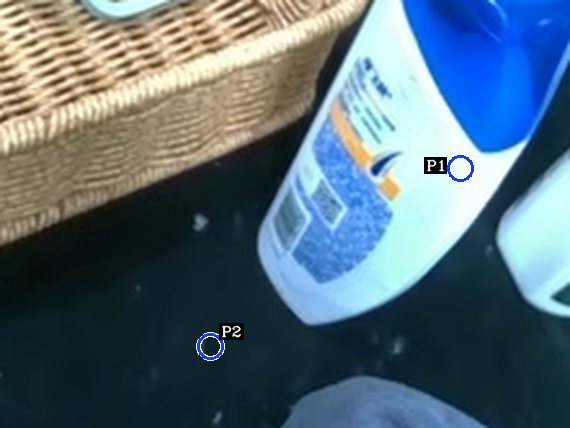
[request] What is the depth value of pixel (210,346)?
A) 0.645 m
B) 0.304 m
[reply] B)
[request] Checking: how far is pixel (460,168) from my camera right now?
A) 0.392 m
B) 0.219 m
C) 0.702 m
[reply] B)
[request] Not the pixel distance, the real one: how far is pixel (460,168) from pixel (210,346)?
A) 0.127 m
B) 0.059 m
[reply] A)
